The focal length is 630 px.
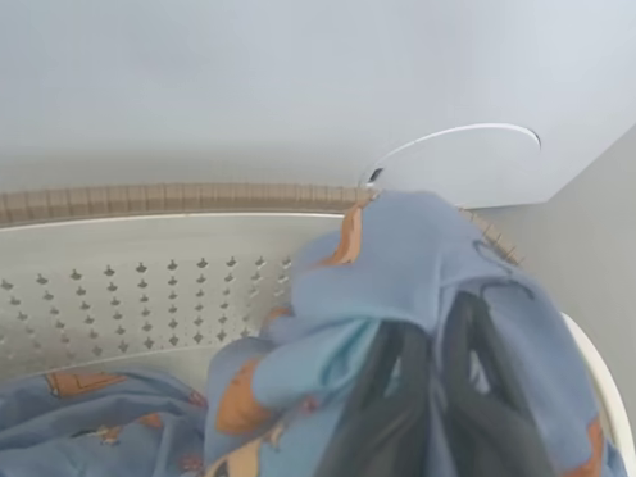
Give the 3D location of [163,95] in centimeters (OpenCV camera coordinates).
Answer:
(-5.7, -5.4, 25.7)

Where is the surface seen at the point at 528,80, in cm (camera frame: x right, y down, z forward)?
(9.9, -7.6, 29.1)

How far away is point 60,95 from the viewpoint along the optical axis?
0.810 feet

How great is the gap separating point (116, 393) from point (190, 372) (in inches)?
1.54

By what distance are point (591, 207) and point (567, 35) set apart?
0.908 feet

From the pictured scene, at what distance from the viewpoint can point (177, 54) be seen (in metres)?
0.240

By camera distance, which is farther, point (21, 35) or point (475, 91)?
point (475, 91)

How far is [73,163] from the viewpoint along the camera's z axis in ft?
0.935

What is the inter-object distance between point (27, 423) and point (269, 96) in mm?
183

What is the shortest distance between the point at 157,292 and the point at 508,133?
195mm

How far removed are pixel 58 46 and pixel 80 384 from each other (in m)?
0.182

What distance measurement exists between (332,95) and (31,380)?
0.648 ft

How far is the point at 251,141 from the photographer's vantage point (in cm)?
29.6

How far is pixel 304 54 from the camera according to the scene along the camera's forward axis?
251 millimetres

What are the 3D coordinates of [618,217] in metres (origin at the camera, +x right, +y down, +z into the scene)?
(0.254, -0.018, 0.505)

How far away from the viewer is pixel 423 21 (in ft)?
0.797

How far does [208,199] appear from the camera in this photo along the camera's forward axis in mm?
286

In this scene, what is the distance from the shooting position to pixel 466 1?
9.32 inches

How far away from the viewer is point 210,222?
11.16 inches
